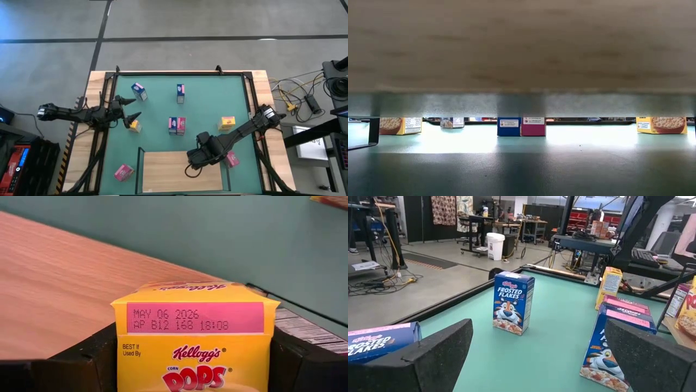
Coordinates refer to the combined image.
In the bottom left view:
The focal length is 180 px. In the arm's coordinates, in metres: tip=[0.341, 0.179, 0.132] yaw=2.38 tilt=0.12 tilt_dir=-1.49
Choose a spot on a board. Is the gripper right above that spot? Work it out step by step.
Board: at (60, 277)
Where the gripper would land: (190, 324)
Error right in the picture ≈ -0.145 m
Error up in the picture ≈ 0.011 m
Picture right, in the arm's axes = (cos(yaw), sin(yaw)) = (cos(2.38), sin(2.38)) = (-0.724, 0.690)
Picture up, in the arm's axes = (-sin(yaw), cos(yaw)) = (-0.690, -0.724)
Move = error right × picture right + error up × picture up = -0.145 × (-0.724, 0.690) + 0.011 × (-0.690, -0.724) = (0.097, -0.108) m
Goal = tip + move = (0.341, 0.179) + (0.097, -0.108) = (0.438, 0.071) m
Length of the move = √(0.097² + (-0.108)²) = 0.145 m
Lined up (within 0.02 m)? 0.145 ≥ 0.02, so no
